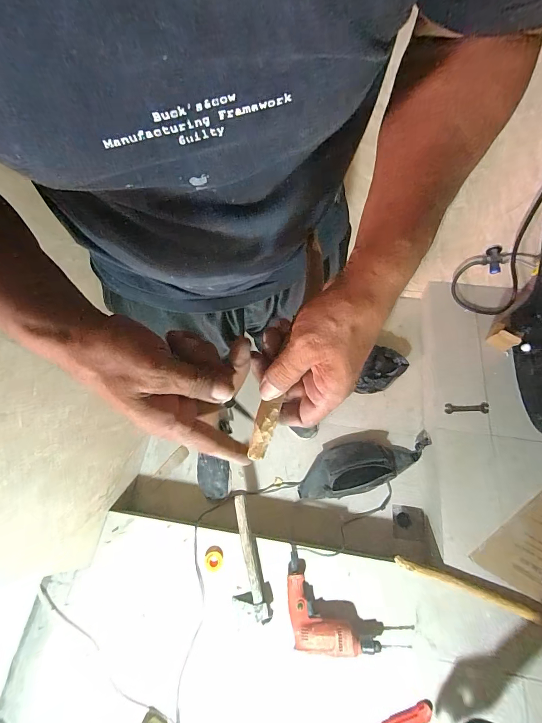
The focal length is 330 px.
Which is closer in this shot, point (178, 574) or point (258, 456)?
point (258, 456)

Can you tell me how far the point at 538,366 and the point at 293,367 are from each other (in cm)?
118.5

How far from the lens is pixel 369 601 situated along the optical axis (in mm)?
880

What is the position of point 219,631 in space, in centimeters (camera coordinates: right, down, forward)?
(-13.4, 70.3, 85.6)

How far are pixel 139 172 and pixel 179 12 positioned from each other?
9.9 centimetres

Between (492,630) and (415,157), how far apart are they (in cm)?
113.0

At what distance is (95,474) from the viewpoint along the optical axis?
36.50 inches

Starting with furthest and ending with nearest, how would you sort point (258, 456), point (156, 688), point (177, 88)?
point (156, 688) → point (258, 456) → point (177, 88)

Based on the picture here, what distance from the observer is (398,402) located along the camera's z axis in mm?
1209

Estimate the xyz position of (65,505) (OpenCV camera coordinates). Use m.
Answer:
(-0.514, 0.361, 0.820)

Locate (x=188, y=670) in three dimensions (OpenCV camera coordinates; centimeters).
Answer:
(-20.6, 77.2, 82.0)

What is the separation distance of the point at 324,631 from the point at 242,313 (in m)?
0.80

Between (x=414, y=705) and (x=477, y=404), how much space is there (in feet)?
2.68

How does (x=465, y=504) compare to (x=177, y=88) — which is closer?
(x=177, y=88)

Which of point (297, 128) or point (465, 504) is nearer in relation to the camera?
point (297, 128)

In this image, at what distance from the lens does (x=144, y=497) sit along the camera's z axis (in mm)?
1109

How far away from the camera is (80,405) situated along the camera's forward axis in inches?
32.75

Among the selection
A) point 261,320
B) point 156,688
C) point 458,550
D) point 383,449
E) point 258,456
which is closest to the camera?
point 258,456

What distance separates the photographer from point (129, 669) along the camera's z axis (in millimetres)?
805

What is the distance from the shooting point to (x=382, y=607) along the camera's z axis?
2.866ft

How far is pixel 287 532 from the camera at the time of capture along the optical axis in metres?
1.03

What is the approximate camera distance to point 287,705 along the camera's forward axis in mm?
791

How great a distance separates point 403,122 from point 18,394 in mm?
768
